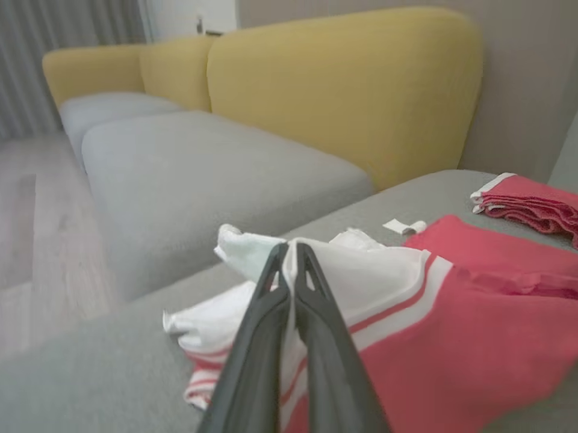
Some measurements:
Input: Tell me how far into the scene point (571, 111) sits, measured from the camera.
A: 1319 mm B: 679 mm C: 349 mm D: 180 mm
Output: B
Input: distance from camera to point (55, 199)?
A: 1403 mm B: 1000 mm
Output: A
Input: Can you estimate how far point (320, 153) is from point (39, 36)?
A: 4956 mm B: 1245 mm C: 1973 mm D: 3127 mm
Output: D
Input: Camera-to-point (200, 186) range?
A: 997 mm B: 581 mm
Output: B
